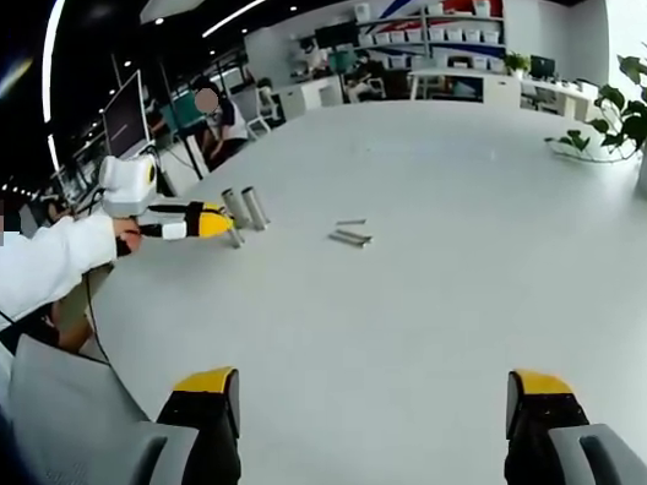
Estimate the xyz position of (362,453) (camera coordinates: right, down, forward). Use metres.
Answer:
(0.021, 0.145, 0.134)

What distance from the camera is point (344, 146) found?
57.9 cm

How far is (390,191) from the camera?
0.376 meters

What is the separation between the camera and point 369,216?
33.9 cm

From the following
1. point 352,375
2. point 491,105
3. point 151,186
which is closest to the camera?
point 352,375

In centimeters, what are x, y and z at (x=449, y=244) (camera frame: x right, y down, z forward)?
(13.8, 0.1, 26.3)

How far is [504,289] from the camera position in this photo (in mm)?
198

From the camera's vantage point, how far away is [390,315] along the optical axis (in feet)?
0.713

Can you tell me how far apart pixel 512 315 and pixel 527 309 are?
0.018m

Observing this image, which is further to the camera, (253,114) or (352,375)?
(253,114)

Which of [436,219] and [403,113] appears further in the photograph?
[403,113]

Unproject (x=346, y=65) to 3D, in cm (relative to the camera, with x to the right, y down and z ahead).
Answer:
(24.8, -279.2, 339.2)

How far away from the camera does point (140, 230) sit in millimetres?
263

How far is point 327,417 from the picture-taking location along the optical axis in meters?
0.162

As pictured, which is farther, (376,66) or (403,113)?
(376,66)

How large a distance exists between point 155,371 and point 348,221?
0.314 metres

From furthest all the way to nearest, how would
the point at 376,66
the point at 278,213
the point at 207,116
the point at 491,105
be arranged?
the point at 376,66 > the point at 207,116 > the point at 491,105 > the point at 278,213

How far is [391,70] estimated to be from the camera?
3900mm

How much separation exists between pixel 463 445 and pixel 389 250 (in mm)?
210

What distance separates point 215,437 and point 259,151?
76.6 cm

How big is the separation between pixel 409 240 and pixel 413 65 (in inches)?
210.40

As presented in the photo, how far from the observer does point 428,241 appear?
274 millimetres

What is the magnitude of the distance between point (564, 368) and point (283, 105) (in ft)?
12.498
